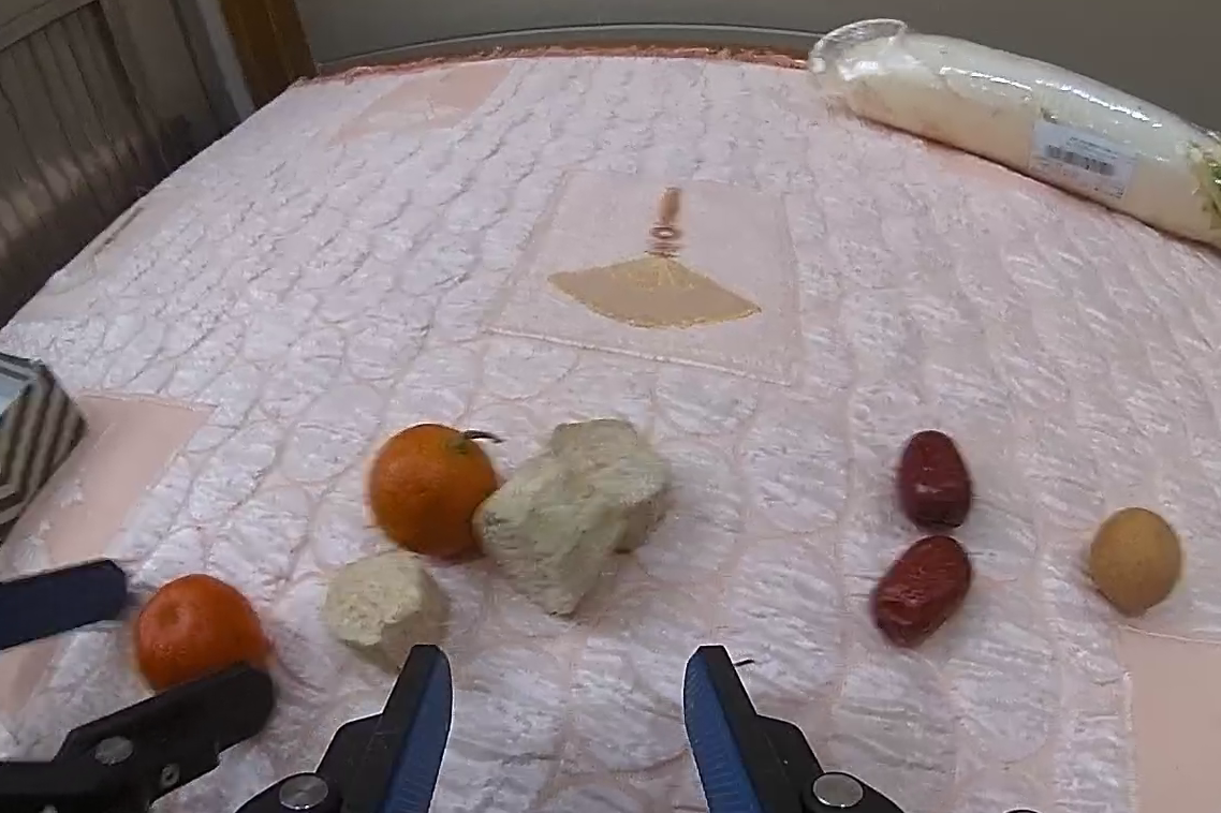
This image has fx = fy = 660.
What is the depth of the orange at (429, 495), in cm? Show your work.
True size ≈ 3.1 cm
Edge pixels: (416, 551), (447, 427)
Apparent size = √((447 − 416)² + (551 − 427)²) = 128 px
Distance = focal length × true size / apparent size = 660 × 3.1 / 128 = 16.0 cm
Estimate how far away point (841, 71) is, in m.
0.291
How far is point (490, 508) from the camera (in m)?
0.143
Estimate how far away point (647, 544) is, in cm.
16.3
